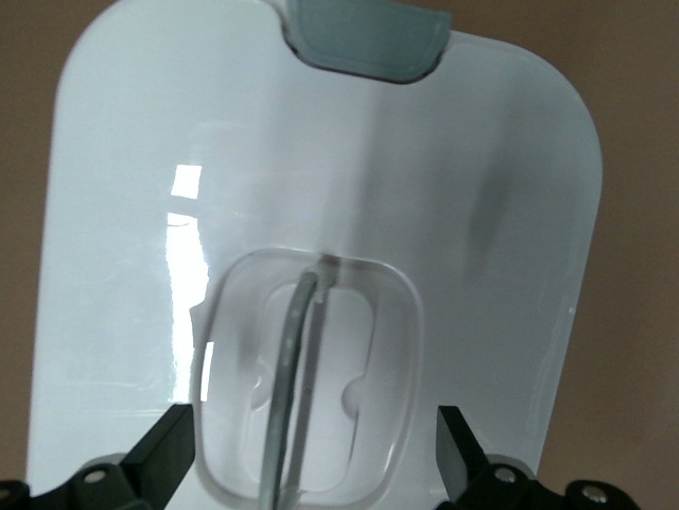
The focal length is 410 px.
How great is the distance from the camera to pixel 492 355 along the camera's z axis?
0.218m

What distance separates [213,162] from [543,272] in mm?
174

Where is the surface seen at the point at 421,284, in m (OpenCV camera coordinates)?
(0.040, 0.012, 0.208)

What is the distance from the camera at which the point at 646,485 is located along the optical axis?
1.166 ft

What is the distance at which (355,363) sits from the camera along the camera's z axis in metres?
0.212

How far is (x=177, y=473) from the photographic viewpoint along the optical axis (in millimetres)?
135

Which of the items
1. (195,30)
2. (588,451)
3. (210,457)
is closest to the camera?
(195,30)

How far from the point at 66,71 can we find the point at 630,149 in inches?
13.62

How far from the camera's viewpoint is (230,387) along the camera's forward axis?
0.669 feet

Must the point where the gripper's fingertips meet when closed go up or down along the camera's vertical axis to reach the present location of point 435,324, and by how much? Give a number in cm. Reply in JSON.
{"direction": "up", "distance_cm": 2.9}

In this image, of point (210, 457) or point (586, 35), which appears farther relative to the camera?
point (586, 35)

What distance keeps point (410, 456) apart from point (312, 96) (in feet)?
0.627

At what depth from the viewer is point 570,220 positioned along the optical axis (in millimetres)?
212

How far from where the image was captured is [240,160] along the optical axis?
0.624 ft

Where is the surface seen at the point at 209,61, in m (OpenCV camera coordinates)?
(-0.060, -0.089, 0.183)

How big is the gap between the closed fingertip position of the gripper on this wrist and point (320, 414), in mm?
55

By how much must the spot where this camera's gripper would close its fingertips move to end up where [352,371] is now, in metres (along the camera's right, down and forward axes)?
(0.015, -0.005, 0.048)

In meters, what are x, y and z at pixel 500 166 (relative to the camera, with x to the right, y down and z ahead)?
(0.078, -0.046, 0.202)

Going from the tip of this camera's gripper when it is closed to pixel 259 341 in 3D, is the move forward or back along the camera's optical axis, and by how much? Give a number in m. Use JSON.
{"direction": "forward", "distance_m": 0.040}

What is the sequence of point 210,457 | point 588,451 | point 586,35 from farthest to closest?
1. point 588,451
2. point 586,35
3. point 210,457

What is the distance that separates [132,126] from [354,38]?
10.8cm

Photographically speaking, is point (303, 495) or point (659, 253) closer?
point (303, 495)

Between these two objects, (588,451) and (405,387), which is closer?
(405,387)

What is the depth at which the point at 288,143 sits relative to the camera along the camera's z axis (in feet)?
0.626

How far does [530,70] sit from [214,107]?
151mm

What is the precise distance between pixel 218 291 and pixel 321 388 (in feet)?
0.238

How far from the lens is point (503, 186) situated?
204 millimetres
